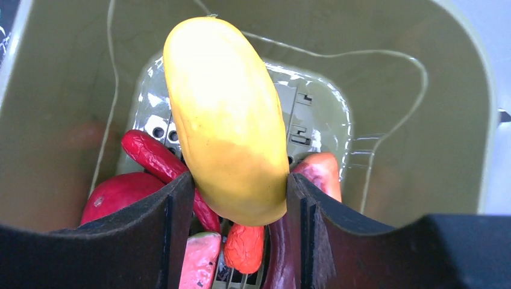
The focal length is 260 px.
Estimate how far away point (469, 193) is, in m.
0.169
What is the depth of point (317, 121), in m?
0.297
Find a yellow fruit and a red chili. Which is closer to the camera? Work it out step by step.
Yellow fruit: pixel (224, 96), depth ≈ 11.9 cm
Red chili: pixel (144, 149), depth ≈ 23.3 cm
Comparison: 11.9 < 23.3
Answer: yellow fruit
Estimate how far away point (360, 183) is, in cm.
27.6
